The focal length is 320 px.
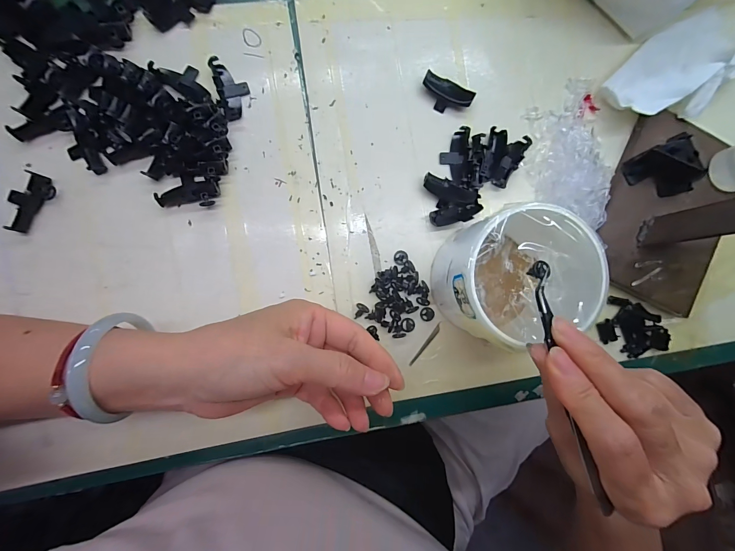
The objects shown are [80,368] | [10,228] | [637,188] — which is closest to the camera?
[80,368]

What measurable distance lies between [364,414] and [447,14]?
305 millimetres

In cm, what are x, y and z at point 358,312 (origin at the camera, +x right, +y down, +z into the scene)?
(-0.6, 2.8, 24.4)

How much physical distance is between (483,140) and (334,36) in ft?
0.463

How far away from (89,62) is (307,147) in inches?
6.13

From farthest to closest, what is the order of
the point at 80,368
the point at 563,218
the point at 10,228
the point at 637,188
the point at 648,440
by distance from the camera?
the point at 637,188 > the point at 10,228 > the point at 563,218 > the point at 80,368 > the point at 648,440

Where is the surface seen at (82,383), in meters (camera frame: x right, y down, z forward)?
(-0.144, 0.054, 0.164)

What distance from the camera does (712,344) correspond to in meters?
0.275

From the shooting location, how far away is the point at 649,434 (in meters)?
0.143

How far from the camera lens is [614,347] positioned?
269 mm

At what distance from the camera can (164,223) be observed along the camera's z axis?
9.30 inches

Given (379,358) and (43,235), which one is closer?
(379,358)

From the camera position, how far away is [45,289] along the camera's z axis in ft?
0.748

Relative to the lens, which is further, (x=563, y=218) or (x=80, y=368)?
(x=563, y=218)

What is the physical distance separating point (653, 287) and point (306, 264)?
10.95 inches

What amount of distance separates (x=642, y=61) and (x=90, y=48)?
1.348 feet

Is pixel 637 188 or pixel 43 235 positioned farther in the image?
pixel 637 188

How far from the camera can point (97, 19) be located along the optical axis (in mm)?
224

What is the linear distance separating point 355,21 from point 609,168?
0.236m

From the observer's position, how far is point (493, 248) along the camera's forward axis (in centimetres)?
18.4

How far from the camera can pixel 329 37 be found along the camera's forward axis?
9.89 inches

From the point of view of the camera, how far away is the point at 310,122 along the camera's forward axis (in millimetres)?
248

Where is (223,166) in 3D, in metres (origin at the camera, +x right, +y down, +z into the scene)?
(-0.102, -0.078, 0.231)
